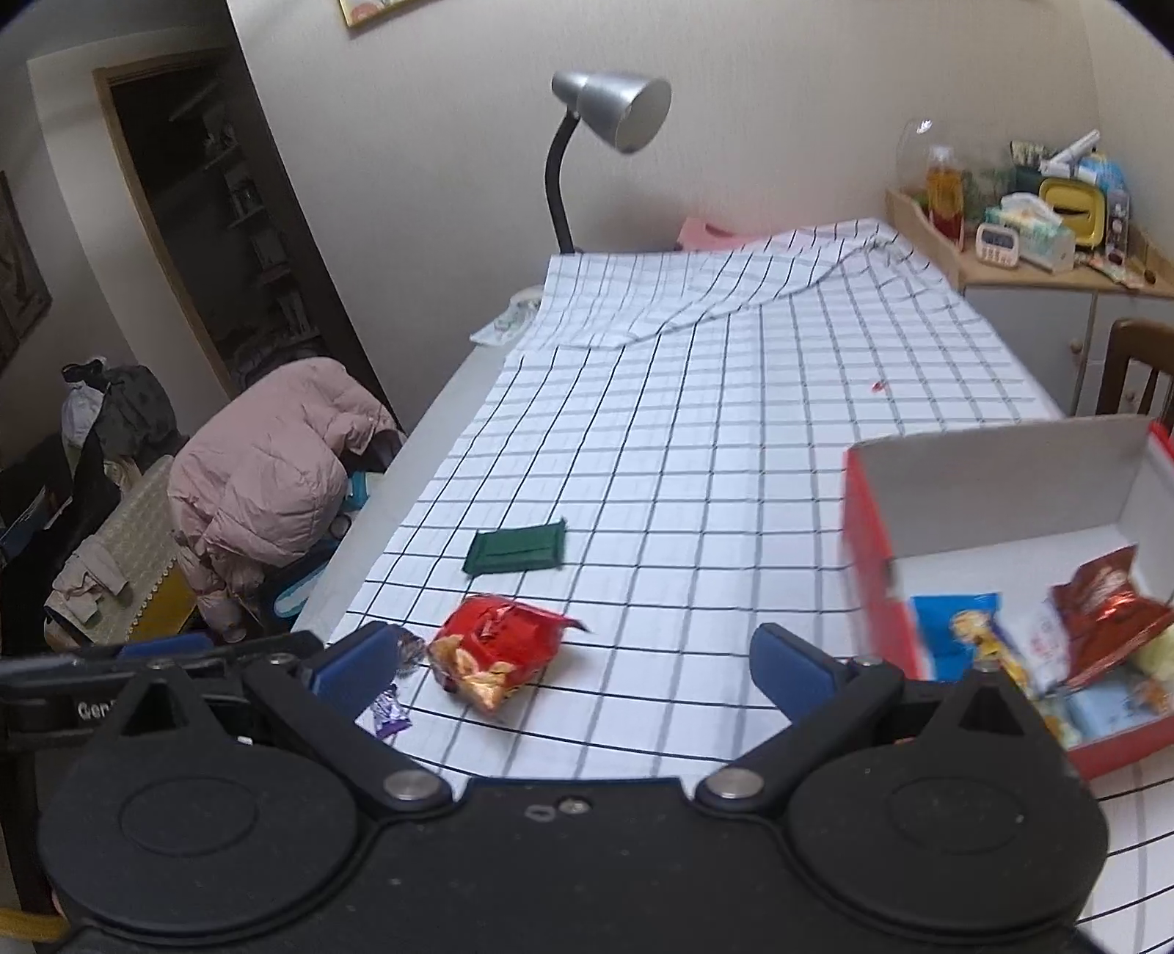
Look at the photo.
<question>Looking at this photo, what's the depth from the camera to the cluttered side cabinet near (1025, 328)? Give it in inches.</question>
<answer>Approx. 24.7 inches.</answer>
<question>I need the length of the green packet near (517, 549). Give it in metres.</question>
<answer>Approx. 0.090 metres.</answer>
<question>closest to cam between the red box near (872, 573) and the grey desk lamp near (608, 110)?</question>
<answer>The red box.</answer>
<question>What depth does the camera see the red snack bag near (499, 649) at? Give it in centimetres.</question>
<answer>Approx. 34.1 centimetres.</answer>
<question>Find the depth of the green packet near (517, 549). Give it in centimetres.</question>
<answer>Approx. 47.0 centimetres.</answer>
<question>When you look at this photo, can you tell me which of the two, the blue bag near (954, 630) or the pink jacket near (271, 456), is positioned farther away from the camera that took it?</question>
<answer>The pink jacket.</answer>
